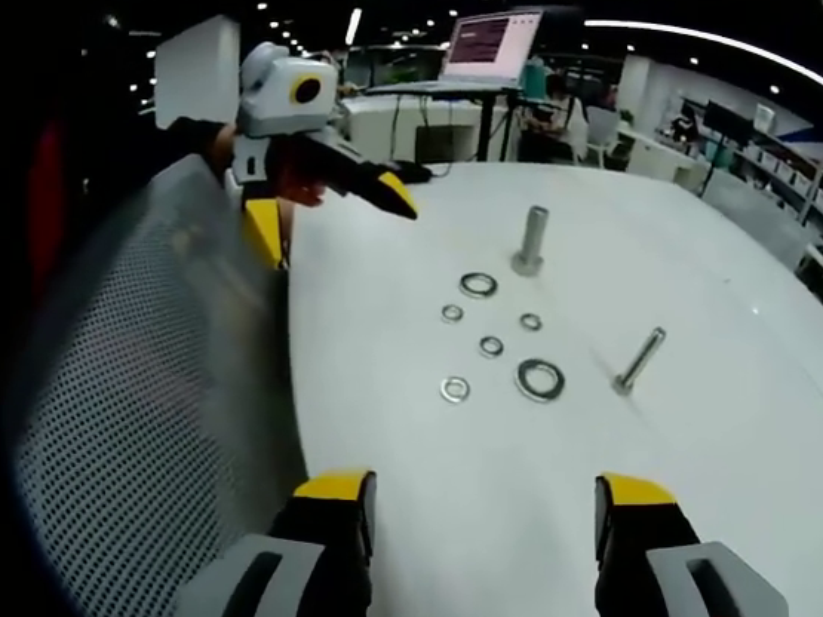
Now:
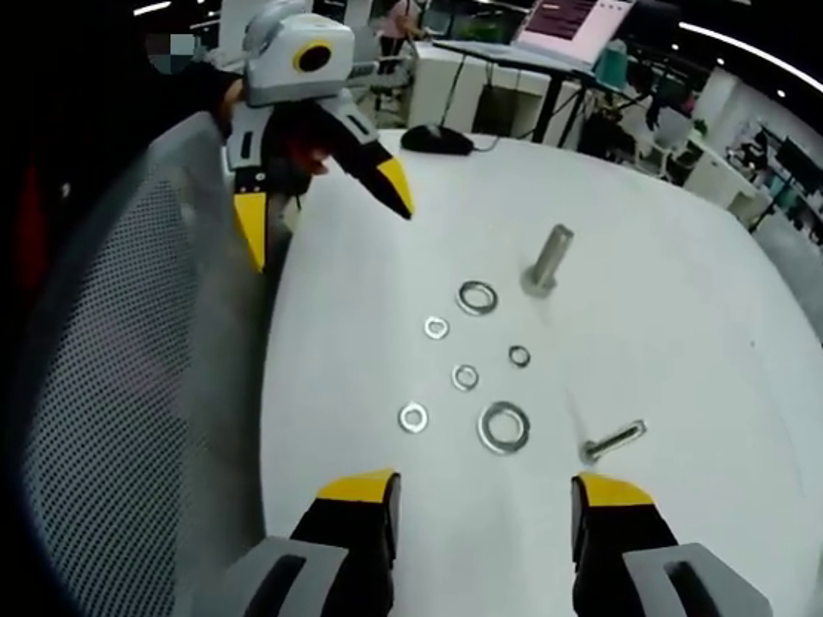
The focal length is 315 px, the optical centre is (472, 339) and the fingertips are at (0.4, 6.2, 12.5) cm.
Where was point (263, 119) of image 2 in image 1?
[262, 148]
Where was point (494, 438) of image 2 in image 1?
[533, 390]
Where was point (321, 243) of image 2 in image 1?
[321, 265]
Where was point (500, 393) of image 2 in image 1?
[525, 353]
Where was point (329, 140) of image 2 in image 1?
[323, 167]
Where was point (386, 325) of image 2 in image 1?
[404, 319]
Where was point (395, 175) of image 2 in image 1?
[395, 184]
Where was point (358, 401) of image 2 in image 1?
[397, 385]
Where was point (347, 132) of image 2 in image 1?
[342, 156]
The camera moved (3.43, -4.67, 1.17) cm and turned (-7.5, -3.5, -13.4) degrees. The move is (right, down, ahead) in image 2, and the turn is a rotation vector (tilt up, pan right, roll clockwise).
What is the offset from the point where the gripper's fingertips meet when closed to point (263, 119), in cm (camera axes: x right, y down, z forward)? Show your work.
Same point in image 1: (262, 148)
Lens distortion: too large to triangulate
Depth by eye ≈ 13.6 cm
Right of the camera ≈ -14.0 cm
Down from the camera ≈ -14.8 cm
Offset = (right, down, depth) - fingertips = (-14.0, -14.8, 13.6) - (0.4, 6.2, 12.5) = (-14.4, -21.0, 1.1) cm
Is that point where the fingertips would close? no
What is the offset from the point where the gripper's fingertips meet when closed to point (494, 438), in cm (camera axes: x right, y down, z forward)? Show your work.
Same point in image 1: (533, 390)
Lens distortion: small
With the camera's turn undone = (533, 390) rotated by (7.5, 3.5, 13.4) degrees = (543, 364)
Disparity in y = 364 - 438 = -74 px
Pixels from centre = 364 - 339 = 25 px
Depth = (focal length · move down - pixels from centre · move ahead) / disparity = (315 · (-4.67) - 25 · 1.17) / (-74) = (-1471.05 - 29.25) / (-74) = -1500.3 / (-74) = 20.3 cm
Right of the camera ≈ 1.5 cm
Down from the camera ≈ 6.6 cm
Offset = (right, down, depth) - fingertips = (1.5, 6.6, 20.3) - (0.4, 6.2, 12.5) = (1.1, 0.4, 7.8) cm
Is that point where the fingertips would close? no
